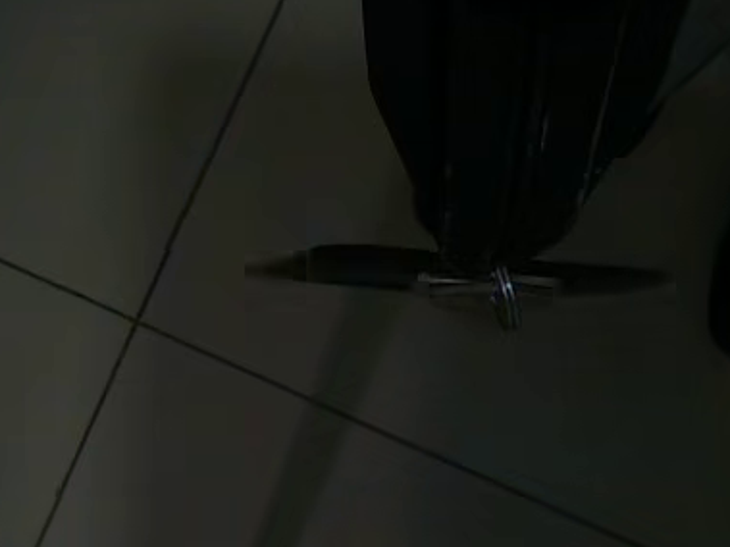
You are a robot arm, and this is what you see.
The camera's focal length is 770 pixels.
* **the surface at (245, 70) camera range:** 71 centimetres
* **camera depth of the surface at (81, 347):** 70 centimetres
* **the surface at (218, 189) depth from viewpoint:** 70 centimetres
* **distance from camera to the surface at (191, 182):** 71 centimetres
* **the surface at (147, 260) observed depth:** 70 centimetres
